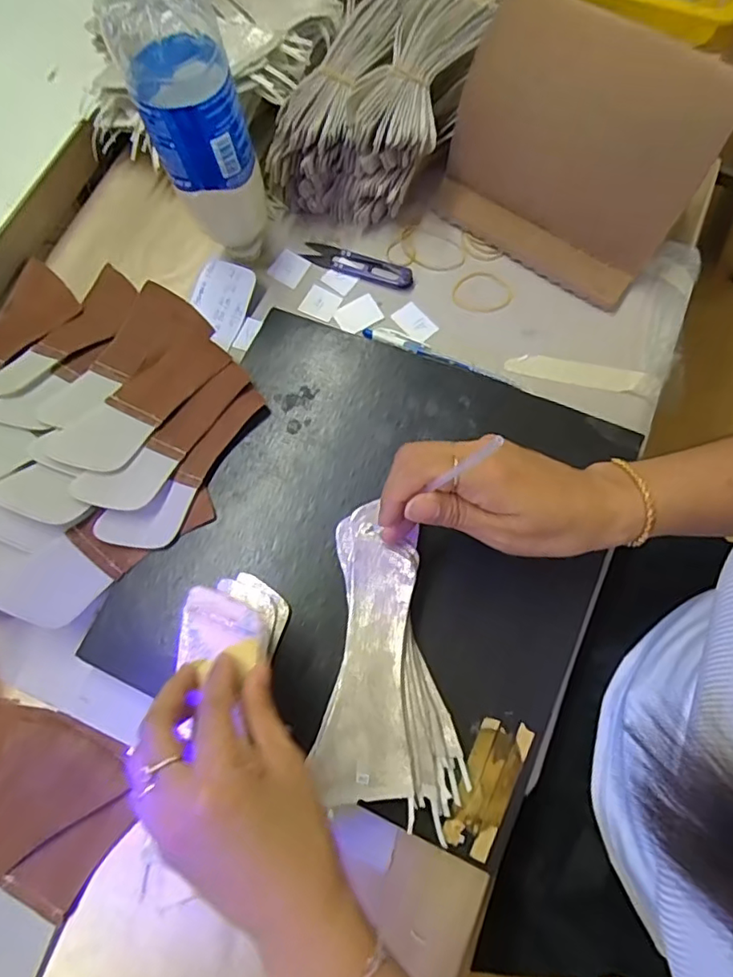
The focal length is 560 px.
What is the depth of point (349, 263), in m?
0.48
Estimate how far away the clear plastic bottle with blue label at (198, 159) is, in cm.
40.4
